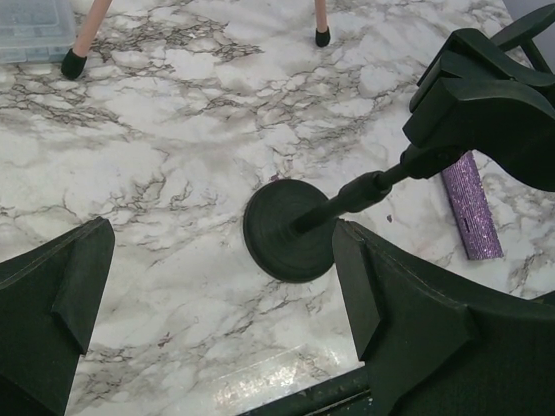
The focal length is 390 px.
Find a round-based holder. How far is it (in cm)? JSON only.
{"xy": [291, 256], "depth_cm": 39.2}
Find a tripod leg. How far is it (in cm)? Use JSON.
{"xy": [73, 63], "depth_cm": 37.8}
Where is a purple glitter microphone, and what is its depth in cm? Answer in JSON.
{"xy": [462, 181], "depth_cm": 49.2}
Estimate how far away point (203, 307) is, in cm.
36.0
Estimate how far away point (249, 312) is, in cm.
37.3
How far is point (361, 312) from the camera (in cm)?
12.1
